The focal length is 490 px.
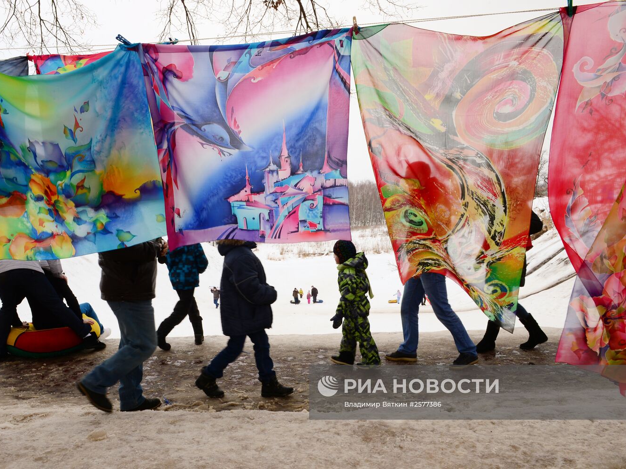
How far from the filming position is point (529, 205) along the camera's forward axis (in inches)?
141

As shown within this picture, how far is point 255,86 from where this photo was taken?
12.7 feet

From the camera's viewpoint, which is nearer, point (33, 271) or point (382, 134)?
point (382, 134)

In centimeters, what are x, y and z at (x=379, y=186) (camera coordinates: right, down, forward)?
(51, -37, 376)

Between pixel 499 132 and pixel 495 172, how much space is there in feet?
1.00

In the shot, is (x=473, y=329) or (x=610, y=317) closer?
(x=610, y=317)

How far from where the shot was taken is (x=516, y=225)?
358 centimetres

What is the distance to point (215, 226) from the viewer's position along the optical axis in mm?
3825

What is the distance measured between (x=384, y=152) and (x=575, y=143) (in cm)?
140

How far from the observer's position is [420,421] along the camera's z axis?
2.95 meters

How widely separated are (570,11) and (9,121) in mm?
4310

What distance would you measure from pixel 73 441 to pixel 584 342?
10.8 ft

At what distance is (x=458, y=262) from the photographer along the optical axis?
3627 mm

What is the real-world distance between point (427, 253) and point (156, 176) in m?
2.16

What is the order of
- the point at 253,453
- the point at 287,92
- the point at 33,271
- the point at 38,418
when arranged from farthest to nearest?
the point at 33,271
the point at 287,92
the point at 38,418
the point at 253,453

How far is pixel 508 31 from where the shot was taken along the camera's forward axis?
3.69m

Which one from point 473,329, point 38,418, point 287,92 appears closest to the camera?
point 38,418

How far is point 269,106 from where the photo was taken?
385cm

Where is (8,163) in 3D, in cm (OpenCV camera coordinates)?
(-236, -55, 379)

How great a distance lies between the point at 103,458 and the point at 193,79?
9.03 feet

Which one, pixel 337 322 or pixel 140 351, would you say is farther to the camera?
pixel 337 322

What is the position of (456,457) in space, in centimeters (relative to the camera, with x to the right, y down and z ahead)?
(73, 114, 250)

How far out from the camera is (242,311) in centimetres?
375
